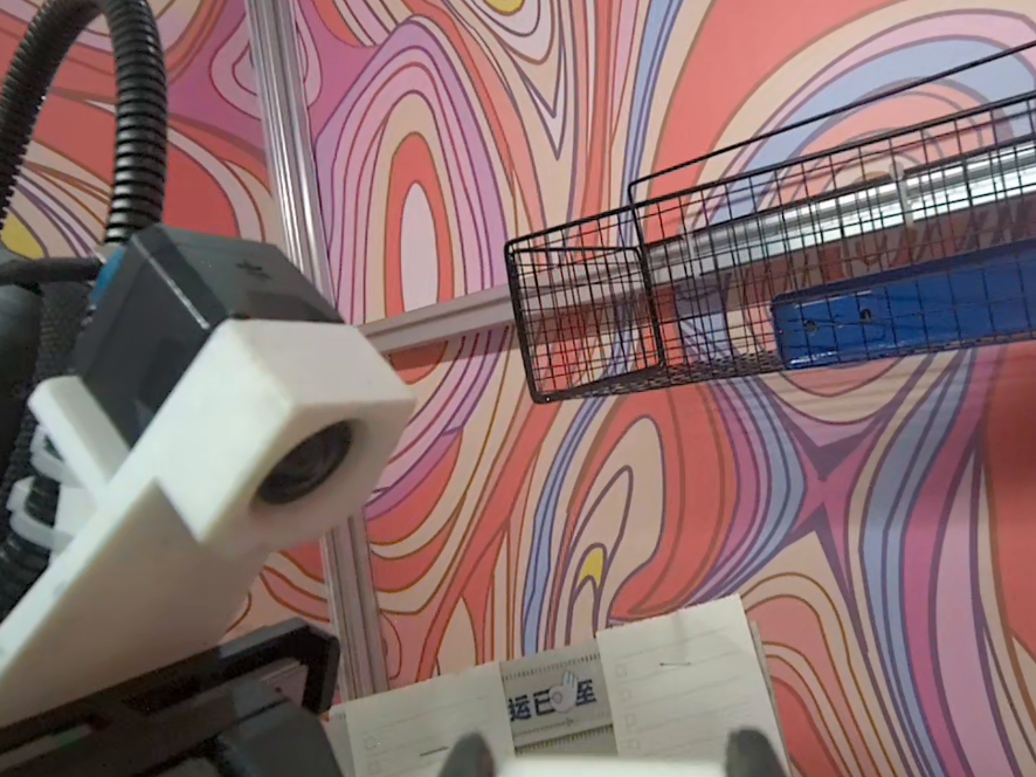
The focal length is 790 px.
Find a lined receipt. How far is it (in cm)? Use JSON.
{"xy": [684, 667], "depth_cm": 36.4}
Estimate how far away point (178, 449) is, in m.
0.12
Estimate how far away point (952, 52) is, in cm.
50.0
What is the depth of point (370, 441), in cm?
13.9
